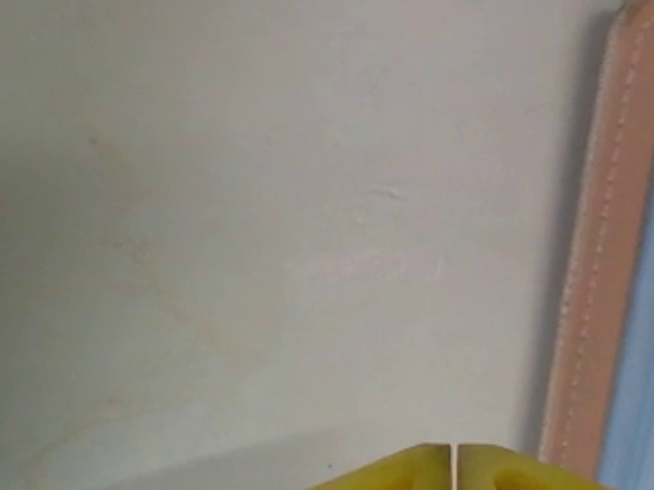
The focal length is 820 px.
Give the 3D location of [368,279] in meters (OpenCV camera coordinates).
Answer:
(0.006, 0.005, 0.111)

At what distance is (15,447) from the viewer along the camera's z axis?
0.10 metres

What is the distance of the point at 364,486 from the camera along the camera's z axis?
0.269 ft

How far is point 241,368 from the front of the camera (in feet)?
0.35

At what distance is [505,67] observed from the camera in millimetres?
107

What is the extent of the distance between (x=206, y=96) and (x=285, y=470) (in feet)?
0.18

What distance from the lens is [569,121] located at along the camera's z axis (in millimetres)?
116

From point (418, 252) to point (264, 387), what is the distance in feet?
0.09

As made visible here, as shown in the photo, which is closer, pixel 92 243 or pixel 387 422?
pixel 92 243

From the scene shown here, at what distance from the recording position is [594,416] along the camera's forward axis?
133 mm

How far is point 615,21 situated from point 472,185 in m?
0.03

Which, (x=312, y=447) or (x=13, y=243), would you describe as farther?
(x=312, y=447)

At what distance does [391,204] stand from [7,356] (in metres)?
0.05

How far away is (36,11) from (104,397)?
4.5cm

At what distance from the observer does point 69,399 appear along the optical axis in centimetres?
9.9

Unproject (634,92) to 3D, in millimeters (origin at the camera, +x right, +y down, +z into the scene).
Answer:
(45, -22, 113)

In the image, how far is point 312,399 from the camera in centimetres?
11.5

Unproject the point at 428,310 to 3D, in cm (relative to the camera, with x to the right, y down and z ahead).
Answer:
(1.5, 0.9, 11.8)

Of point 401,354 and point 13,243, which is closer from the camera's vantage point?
point 13,243

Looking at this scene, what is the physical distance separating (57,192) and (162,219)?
0.01 m

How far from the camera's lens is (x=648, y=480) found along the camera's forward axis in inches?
5.74
